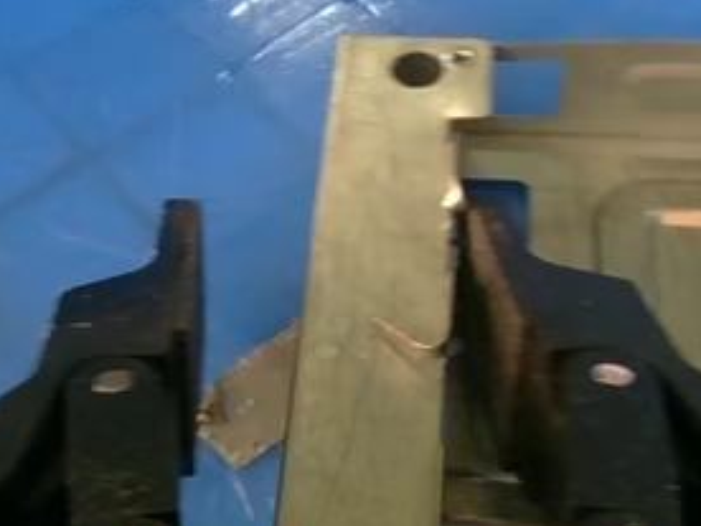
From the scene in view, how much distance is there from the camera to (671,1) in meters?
0.30

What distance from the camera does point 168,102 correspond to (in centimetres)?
28.4

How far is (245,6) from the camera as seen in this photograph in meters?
0.30

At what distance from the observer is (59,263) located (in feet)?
0.84

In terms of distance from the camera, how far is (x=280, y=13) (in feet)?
0.99

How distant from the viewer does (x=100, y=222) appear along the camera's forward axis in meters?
0.26

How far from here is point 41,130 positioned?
11.06 inches

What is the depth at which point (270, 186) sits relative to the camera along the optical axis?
265mm
